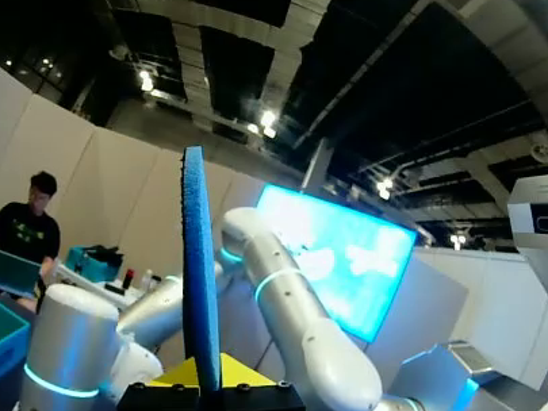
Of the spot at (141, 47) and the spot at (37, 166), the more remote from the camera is the spot at (141, 47).
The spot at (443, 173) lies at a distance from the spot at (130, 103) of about 24 feet.
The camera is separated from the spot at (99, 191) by 8 feet.
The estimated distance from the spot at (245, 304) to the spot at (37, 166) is 7 feet.
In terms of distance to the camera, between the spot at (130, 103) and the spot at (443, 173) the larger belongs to the spot at (130, 103).
